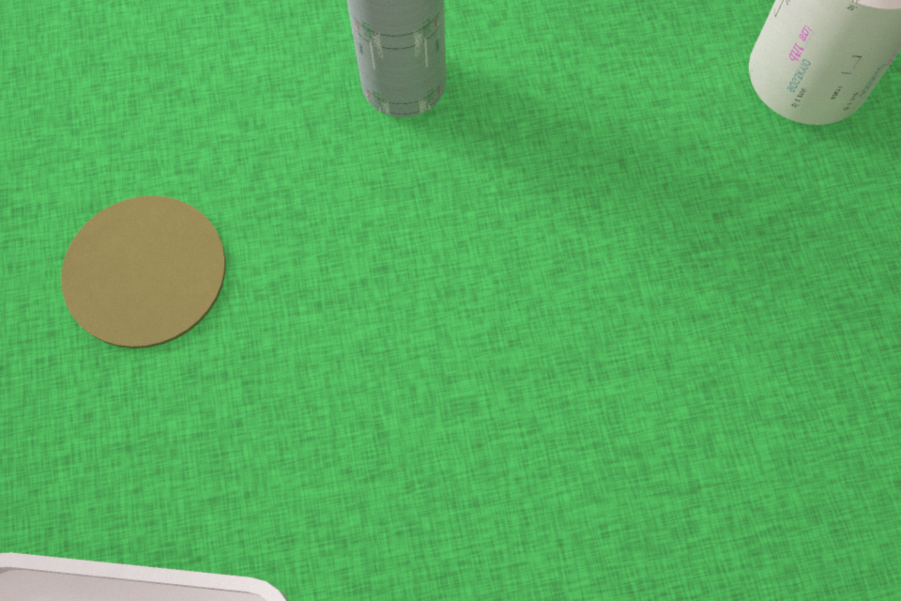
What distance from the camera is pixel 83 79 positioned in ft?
2.067

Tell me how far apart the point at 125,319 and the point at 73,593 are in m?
0.150

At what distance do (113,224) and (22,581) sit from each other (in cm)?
20.5

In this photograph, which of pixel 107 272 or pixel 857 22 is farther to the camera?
pixel 107 272

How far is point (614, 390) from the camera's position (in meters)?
0.555

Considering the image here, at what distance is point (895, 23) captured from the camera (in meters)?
0.514

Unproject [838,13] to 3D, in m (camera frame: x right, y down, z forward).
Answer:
(0.201, -0.148, 0.515)

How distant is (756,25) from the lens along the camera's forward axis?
63.9 centimetres

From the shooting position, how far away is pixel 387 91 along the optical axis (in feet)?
1.929

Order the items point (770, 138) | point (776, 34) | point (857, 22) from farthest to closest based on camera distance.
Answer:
point (770, 138) → point (776, 34) → point (857, 22)

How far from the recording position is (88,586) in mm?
518

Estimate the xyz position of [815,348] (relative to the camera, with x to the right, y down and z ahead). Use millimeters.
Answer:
(205, 27, 562)

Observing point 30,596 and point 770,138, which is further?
point 770,138

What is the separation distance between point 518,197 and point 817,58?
183 mm

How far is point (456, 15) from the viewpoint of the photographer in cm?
64.4

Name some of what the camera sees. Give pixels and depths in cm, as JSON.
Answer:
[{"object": "coaster", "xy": [143, 271], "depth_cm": 57.9}]

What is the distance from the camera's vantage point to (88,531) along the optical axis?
53.0 cm

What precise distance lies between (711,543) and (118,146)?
0.416 m
